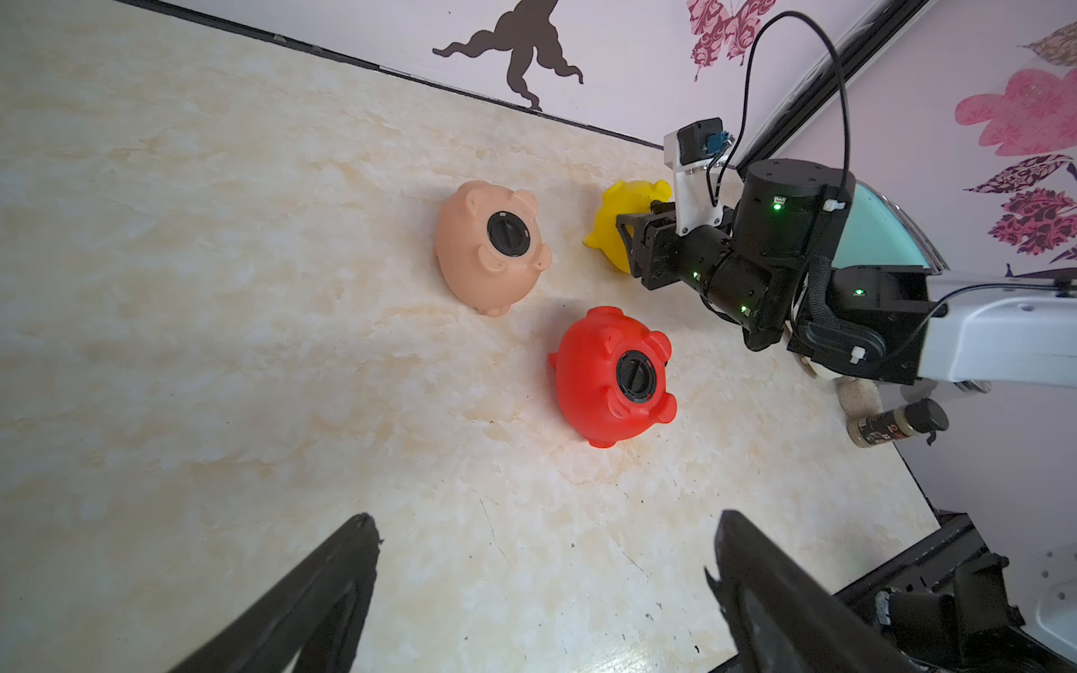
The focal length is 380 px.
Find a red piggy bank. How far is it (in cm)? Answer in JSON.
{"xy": [611, 358], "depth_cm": 32.0}
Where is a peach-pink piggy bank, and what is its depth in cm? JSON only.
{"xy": [495, 256], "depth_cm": 32.9}
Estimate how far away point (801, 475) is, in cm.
48.0
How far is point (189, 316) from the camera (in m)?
0.299
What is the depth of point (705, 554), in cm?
37.8
